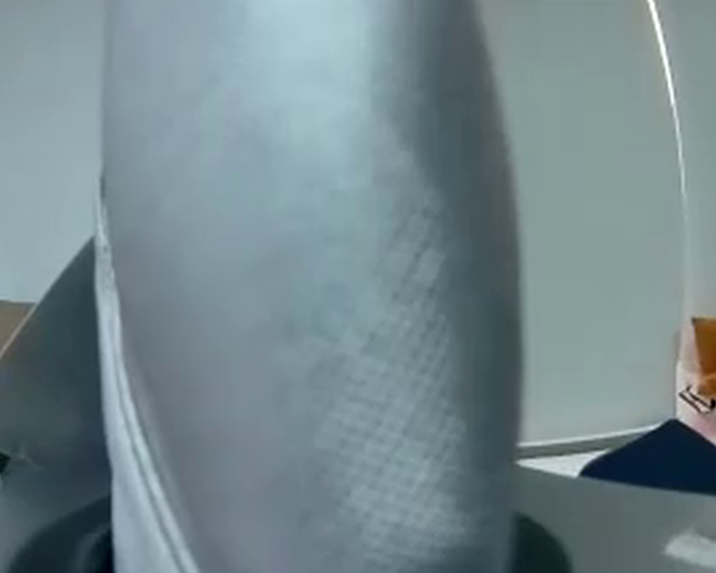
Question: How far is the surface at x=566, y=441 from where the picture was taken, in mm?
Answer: About 1255 millimetres from the camera.

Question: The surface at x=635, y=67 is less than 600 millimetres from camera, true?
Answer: no

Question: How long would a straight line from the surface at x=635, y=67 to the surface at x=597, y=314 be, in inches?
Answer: My estimate is 32.0 inches.

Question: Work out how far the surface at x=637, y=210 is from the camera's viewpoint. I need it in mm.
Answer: 1164 millimetres or so.

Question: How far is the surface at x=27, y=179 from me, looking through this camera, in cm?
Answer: Looks like 105.3 centimetres.

